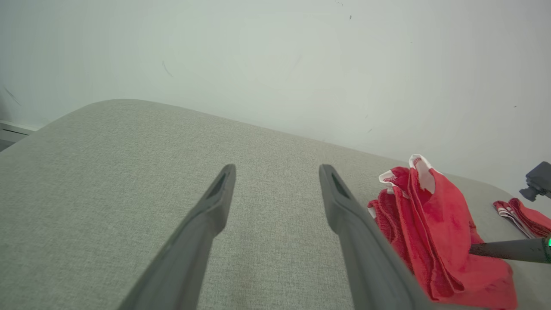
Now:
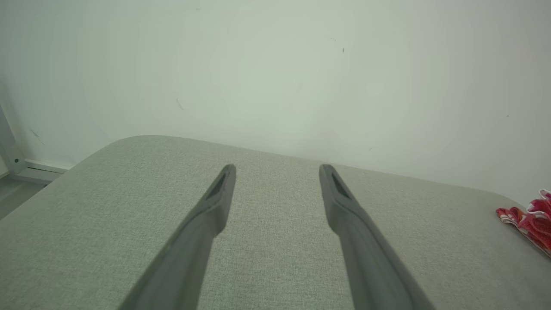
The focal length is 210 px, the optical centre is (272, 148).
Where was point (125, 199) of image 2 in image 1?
[90, 167]
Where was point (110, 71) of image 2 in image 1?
[89, 25]
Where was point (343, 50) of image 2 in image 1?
[351, 17]
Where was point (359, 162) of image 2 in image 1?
[356, 144]
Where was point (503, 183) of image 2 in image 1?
[499, 176]
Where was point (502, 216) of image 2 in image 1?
[499, 209]
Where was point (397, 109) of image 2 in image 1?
[402, 89]
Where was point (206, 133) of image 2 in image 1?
[195, 102]
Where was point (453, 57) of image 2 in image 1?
[470, 37]
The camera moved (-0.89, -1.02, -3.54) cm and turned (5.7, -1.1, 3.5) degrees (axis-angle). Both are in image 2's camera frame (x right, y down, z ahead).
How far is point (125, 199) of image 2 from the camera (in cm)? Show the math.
Match in image 1: (90, 167)
Lens distortion: small
With the camera's turn undone = (90, 167) rotated by (-5.7, 1.1, -3.5) degrees = (96, 199)
Parallax in x = 96 - 125 = -29 px
Pixels from centre = 96 - 272 = -176 px
Depth = (focal length * move right - pixels from centre * move ahead) / parallax = (210 * (-0.89) - (-176) * (-3.54)) / (-29) = (-186.9 - 623.04) / (-29) = -809.94 / (-29) = 27.9 cm
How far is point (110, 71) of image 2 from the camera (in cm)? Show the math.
Match in image 1: (89, 25)
Lens distortion: too large to triangulate
Estimated depth: about 52.0 cm
